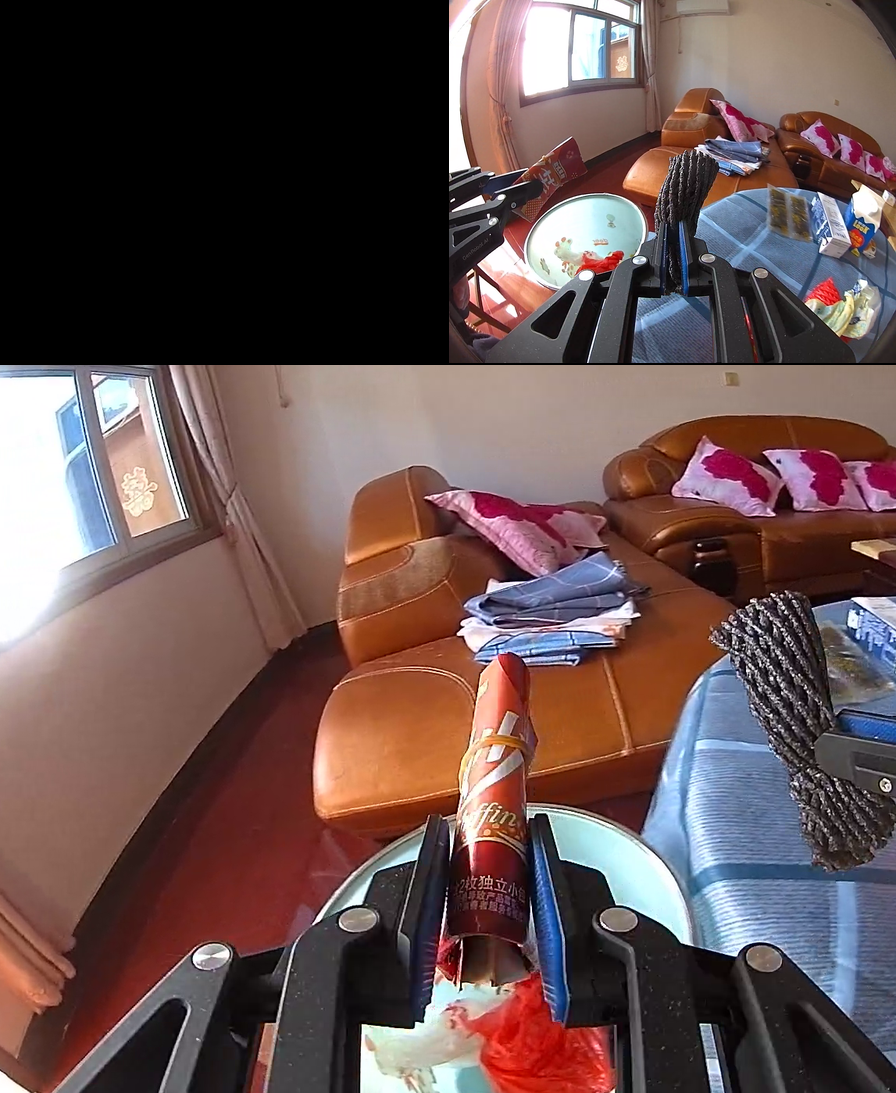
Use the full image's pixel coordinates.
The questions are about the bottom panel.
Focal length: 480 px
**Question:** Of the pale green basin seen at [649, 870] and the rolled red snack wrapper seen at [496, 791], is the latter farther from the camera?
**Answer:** No

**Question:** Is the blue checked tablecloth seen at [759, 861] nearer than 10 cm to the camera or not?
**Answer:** No

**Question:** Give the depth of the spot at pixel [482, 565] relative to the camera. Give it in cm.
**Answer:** About 132.8 cm

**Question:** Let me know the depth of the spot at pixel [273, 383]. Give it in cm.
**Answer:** About 205.4 cm

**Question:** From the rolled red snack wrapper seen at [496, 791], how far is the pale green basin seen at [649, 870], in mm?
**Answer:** About 175 mm

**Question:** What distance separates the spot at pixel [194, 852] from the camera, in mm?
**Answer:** About 1414 mm

